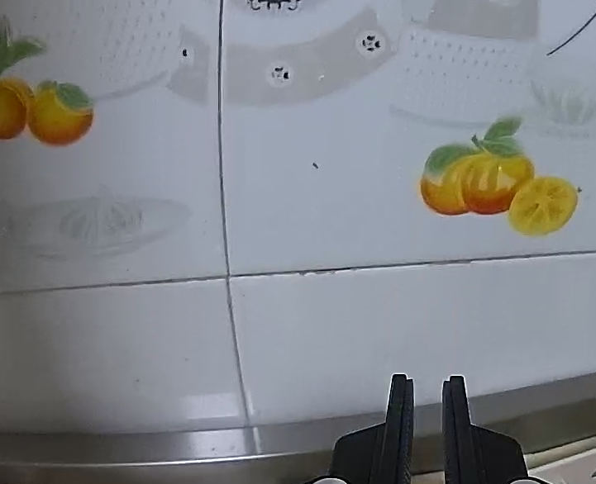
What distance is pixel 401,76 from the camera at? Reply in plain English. In camera coordinates, pixel 401,76 has a depth of 8.9 in.
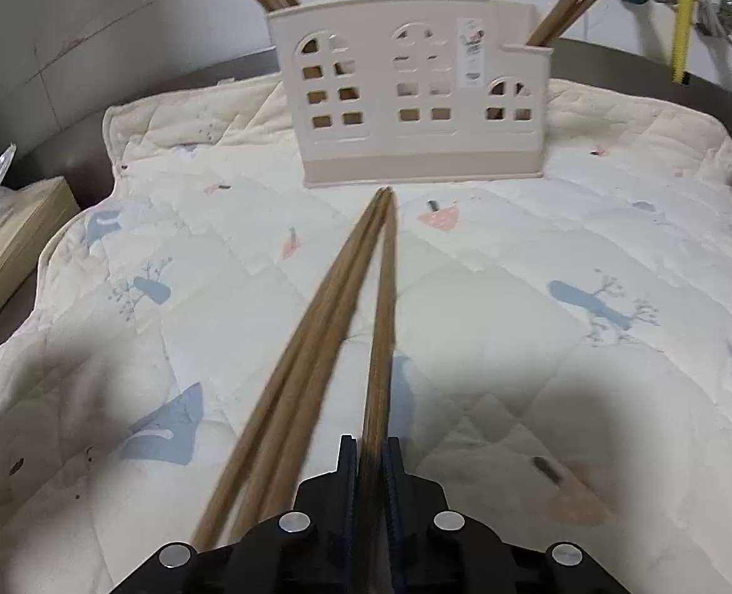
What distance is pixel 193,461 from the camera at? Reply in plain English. In camera coordinates, pixel 193,461 has a depth of 5.2 in.
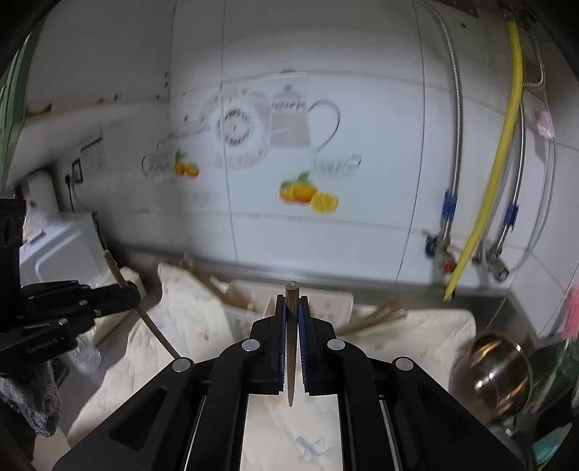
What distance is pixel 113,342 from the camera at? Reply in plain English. In camera coordinates, pixel 113,342 has a depth of 14.9 in.
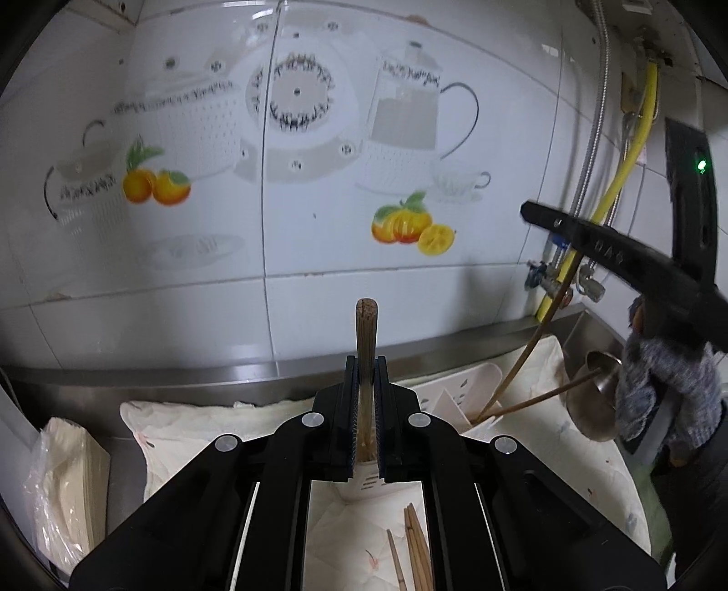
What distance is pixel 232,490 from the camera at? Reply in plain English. In camera coordinates, pixel 232,490 has a depth of 2.0 in.
